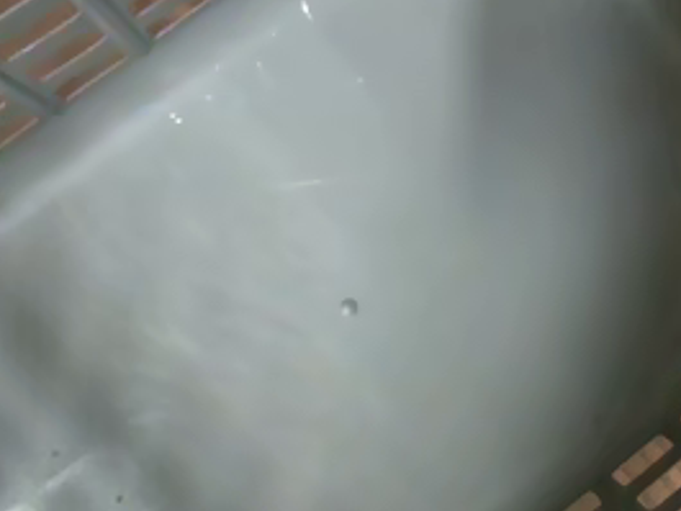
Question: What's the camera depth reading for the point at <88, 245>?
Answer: 334 mm

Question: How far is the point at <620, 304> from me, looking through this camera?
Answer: 332 mm

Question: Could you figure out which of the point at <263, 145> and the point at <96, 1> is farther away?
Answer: The point at <263, 145>

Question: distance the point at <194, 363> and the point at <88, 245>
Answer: 58 mm

